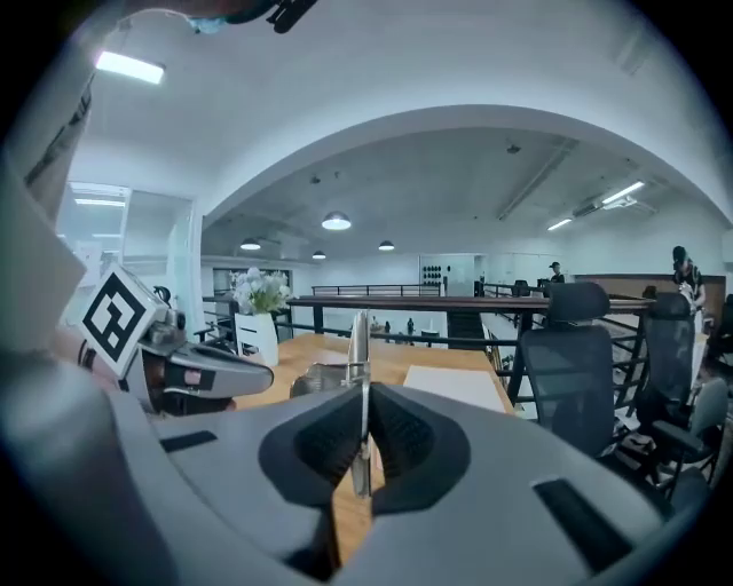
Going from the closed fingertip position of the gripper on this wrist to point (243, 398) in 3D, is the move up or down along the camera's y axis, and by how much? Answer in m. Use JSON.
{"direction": "down", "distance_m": 0.245}

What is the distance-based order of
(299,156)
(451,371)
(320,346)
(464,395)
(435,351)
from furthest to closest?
(299,156), (320,346), (435,351), (451,371), (464,395)

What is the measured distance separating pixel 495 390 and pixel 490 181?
4492mm

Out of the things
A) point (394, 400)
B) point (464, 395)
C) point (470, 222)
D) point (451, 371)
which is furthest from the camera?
point (470, 222)

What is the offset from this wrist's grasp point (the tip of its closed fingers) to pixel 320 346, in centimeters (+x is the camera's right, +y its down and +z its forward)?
(-25.0, 19.8, 72.9)

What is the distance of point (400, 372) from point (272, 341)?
0.488 meters

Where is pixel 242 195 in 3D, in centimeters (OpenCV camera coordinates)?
(-142.8, -113.0, 148.8)

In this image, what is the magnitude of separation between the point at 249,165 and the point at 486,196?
16.179ft

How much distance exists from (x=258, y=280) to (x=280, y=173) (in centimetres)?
140.4

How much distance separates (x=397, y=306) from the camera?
0.946 meters

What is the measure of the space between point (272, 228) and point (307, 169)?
270.3 cm

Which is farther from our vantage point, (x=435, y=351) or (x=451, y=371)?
(x=435, y=351)

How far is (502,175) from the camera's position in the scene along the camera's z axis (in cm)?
267.3

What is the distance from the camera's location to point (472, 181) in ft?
10.062

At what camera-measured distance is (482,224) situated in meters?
4.607

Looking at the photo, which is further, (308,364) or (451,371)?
(308,364)

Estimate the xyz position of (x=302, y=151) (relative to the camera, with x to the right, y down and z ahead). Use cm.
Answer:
(-53.3, -114.1, 106.6)

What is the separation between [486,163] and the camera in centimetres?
241.9

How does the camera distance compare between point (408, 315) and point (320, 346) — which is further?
point (408, 315)

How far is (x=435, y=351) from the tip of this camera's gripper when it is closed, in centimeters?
72.5

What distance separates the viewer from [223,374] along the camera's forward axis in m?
0.118

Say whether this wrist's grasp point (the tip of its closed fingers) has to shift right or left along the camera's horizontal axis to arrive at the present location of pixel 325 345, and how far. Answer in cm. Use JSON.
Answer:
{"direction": "left", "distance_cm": 22.4}

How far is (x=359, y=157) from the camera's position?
2.551 m

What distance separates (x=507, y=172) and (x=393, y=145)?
245.9 cm

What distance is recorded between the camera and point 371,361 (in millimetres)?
675

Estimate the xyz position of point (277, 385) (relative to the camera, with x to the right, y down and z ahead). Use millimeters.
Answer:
(-301, 287, 482)

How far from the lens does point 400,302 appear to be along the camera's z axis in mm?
937
